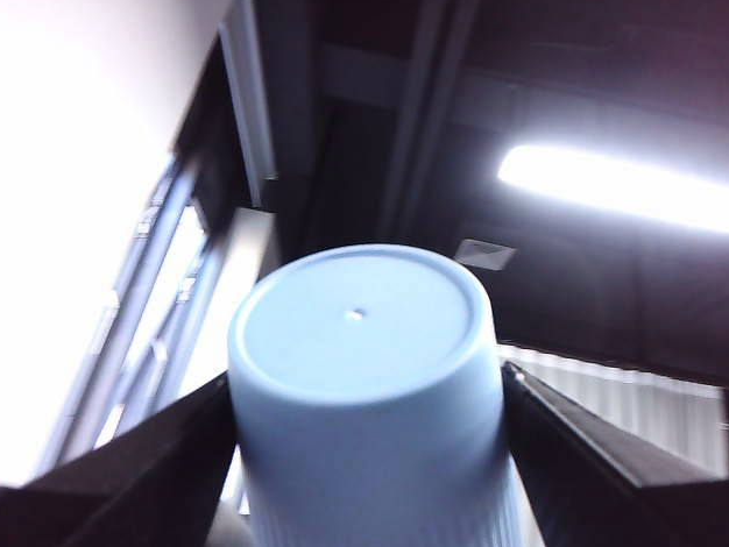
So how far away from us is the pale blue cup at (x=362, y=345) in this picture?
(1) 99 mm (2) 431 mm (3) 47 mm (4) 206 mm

1

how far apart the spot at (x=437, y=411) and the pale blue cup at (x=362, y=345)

18 mm

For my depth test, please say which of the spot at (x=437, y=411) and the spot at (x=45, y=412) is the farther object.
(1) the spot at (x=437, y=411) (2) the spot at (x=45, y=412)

2

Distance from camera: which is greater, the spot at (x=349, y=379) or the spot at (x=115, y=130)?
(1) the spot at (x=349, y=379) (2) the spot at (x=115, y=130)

2

